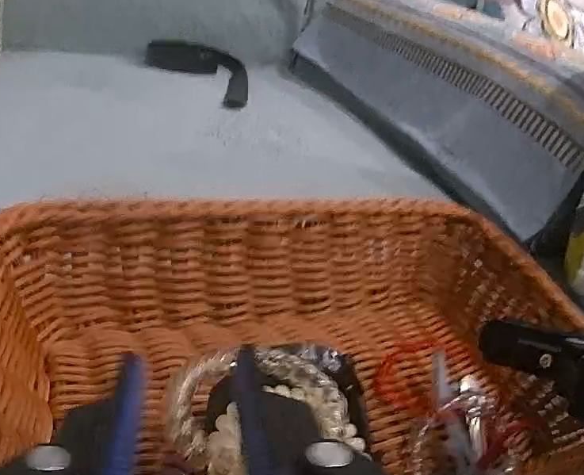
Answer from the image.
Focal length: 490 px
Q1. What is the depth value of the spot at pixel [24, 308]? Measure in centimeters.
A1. 18.8

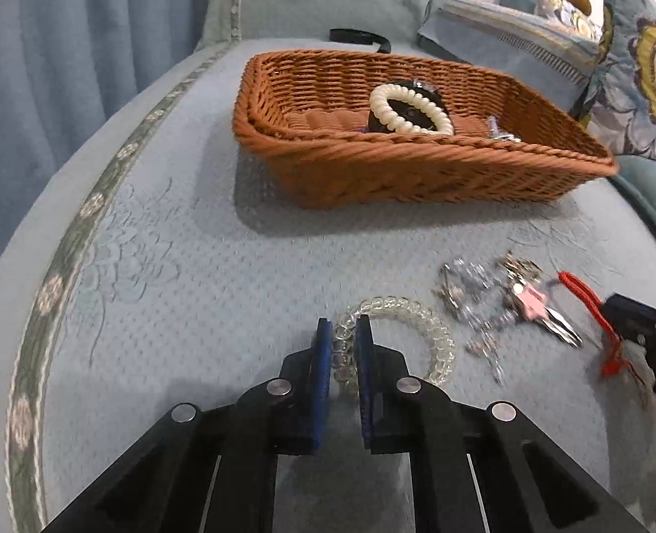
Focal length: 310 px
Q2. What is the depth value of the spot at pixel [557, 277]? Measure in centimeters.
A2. 15.6

